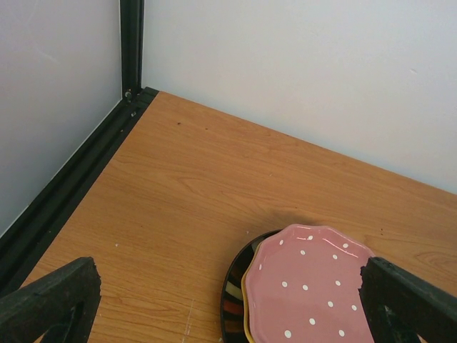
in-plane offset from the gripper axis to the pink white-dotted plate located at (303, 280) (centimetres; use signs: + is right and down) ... 8.7, 17.8
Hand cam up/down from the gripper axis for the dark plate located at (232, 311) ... down
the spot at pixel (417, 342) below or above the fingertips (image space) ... below
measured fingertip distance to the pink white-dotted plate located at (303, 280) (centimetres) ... 26.1
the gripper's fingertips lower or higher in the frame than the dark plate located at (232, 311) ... higher
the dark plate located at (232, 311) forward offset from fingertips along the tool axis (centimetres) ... 14.0
